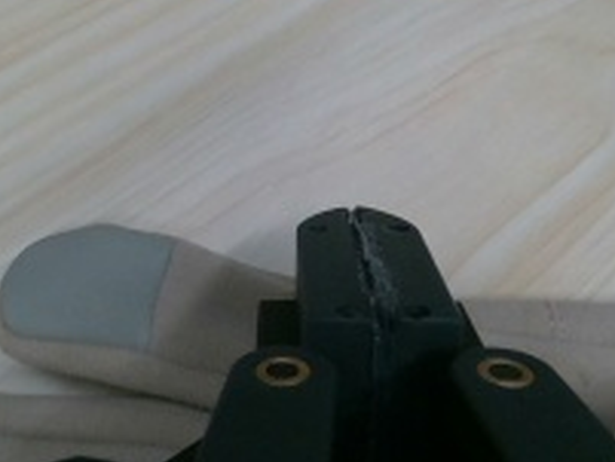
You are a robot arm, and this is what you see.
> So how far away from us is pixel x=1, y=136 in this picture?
4.9 in
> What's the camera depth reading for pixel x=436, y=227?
5.0 in
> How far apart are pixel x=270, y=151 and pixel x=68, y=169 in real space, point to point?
1.5 in
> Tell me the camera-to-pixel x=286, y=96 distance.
5.2 in
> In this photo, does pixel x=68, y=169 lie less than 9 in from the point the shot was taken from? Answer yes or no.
Yes
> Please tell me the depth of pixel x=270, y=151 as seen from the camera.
5.1 in
